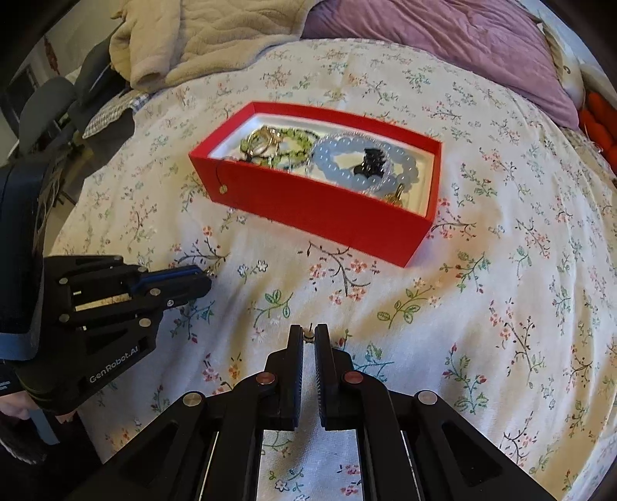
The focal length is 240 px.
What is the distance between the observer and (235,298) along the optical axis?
16.5cm

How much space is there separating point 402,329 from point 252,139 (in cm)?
18.5

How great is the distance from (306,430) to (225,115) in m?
0.365

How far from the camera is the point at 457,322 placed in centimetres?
14.1

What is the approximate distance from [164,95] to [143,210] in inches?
17.08

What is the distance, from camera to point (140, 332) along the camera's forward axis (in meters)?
0.094

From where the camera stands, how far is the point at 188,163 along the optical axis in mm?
229

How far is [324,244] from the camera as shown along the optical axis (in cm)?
17.5

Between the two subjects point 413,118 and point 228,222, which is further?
point 413,118

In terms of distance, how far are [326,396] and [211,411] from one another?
4.0cm

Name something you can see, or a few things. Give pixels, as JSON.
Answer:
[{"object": "small earring", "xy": [308, 334]}, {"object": "pale blue bracelet", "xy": [346, 161]}]

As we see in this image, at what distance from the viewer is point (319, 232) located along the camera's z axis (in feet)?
0.569

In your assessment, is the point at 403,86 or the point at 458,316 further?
the point at 403,86

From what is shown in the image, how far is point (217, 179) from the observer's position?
0.543 ft

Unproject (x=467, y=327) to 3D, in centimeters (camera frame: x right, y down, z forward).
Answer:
(11.2, 4.0, 13.9)

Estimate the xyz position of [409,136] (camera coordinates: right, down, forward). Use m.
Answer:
(0.081, -0.108, 0.157)

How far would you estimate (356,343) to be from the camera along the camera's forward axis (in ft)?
0.479
